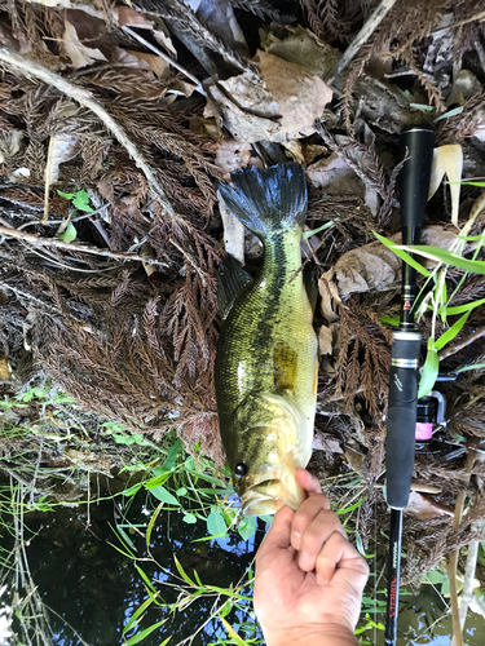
Say the depth of the dry leaf seen at column 269, row 102. -> 18.8 inches
Say the depth of the rod handle seen at column 401, row 416. -> 19.8 inches
Say the depth of the spot at pixel column 34, row 41. -> 17.7 inches
Say the depth of the twig seen at column 48, row 181. -> 22.8 inches
Say the depth of the dead branch seen at column 163, row 57. -> 19.1 inches
